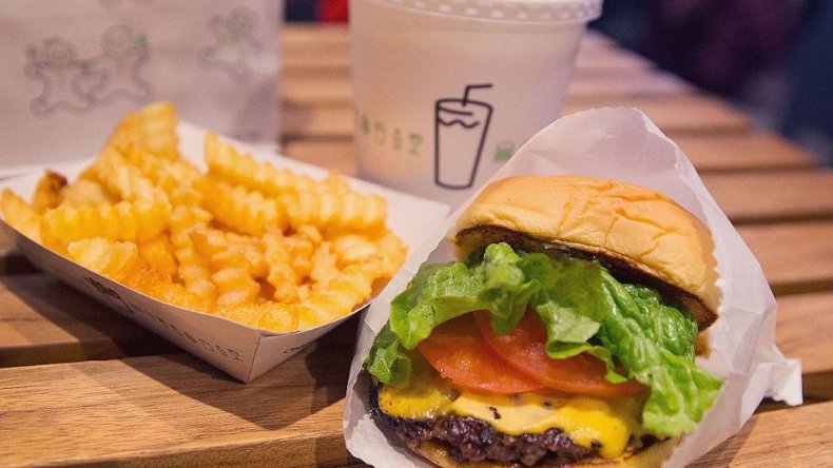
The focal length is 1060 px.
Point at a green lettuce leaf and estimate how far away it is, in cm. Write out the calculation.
Position in the image: (565, 319)
Endpoints: (407, 288), (720, 379)
Span in pixels = √((720 − 407)² + (379 − 288)²) = 326 px
Real span ≈ 12.0 cm
Depth = focal length × real span ÷ span in pixels = 1060 × 12.0 ÷ 326 = 39.0 cm
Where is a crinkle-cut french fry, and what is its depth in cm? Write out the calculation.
Position in the image: (295, 189)
Endpoints: (207, 155), (382, 222)
Span in pixels = √((382 − 207)² + (222 − 155)²) = 187 px
Real span ≈ 8.5 cm
Depth = focal length × real span ÷ span in pixels = 1060 × 8.5 ÷ 187 = 48.2 cm
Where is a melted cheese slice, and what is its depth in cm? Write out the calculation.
Position in the image: (522, 412)
Endpoints: (379, 393), (640, 427)
Span in pixels = √((640 − 379)² + (427 − 393)²) = 263 px
Real span ≈ 9.7 cm
Depth = focal length × real span ÷ span in pixels = 1060 × 9.7 ÷ 263 = 39.1 cm
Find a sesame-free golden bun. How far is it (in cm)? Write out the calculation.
Position in the image: (600, 232)
Endpoints: (476, 198), (716, 264)
Span in pixels = √((716 − 476)² + (264 − 198)²) = 249 px
Real span ≈ 9.5 cm
Depth = focal length × real span ÷ span in pixels = 1060 × 9.5 ÷ 249 = 40.4 cm
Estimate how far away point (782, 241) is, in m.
0.598
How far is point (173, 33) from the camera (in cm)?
57.8
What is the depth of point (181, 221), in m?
0.452
